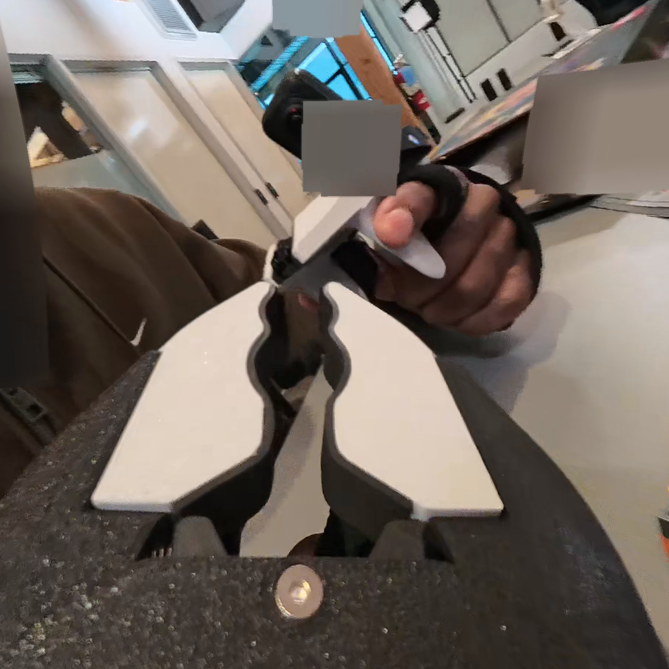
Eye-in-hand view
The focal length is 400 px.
Seen from the camera, of the spot at pixel (282, 326) and the spot at pixel (153, 103) the further one is the spot at pixel (153, 103).
As far as I can tell, the spot at pixel (120, 517) is 0.06 metres from the camera.
The depth at the spot at pixel (91, 136) is 2.45 metres.
A string stretched from the spot at pixel (594, 12) to the spot at pixel (254, 216) would measure 3.10 metres.
